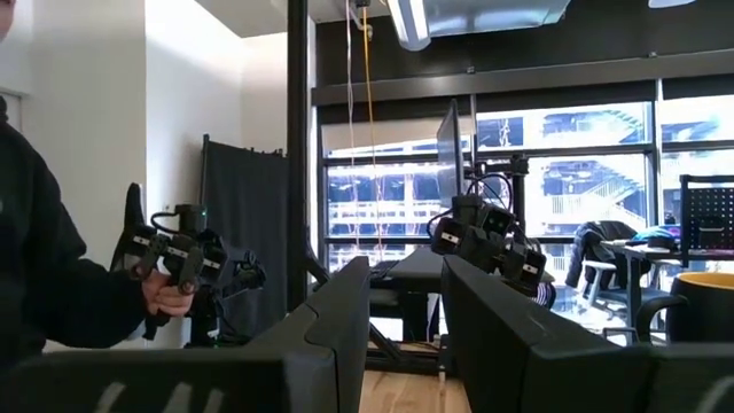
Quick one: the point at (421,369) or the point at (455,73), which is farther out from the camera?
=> The point at (455,73) is deeper.
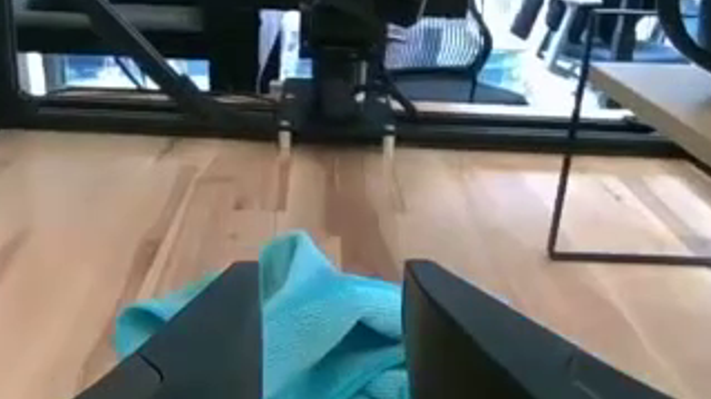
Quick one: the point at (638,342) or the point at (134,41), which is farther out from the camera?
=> The point at (134,41) is deeper.
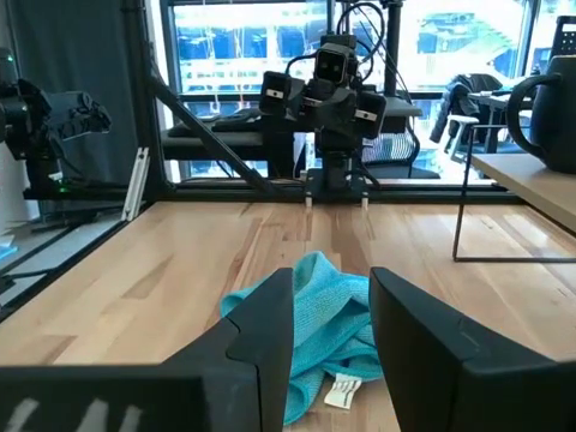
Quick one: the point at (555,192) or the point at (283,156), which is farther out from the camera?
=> The point at (283,156) is deeper.
